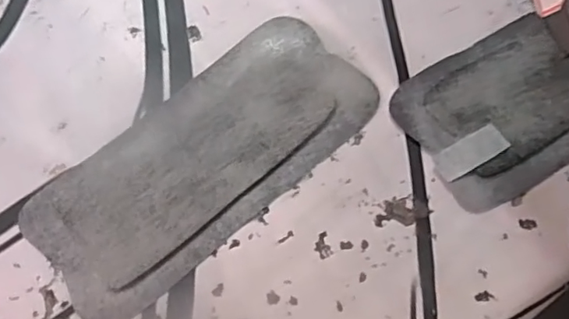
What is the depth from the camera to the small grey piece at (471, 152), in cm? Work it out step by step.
Edge pixels: (437, 172), (502, 134)
Actual span parallel to the image plane ≈ 4.7 cm
Span in pixels = √((502 - 437)² + (172 - 134)²) = 75 px
Focal length ≈ 550 px
Depth = focal length × actual span / span in pixels = 550 × 4.7 / 75 = 34.5 cm
